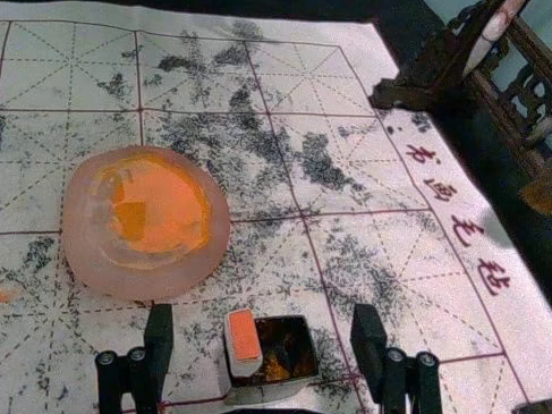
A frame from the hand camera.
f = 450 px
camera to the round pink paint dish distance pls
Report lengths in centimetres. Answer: 25.3
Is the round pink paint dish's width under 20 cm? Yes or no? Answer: Yes.
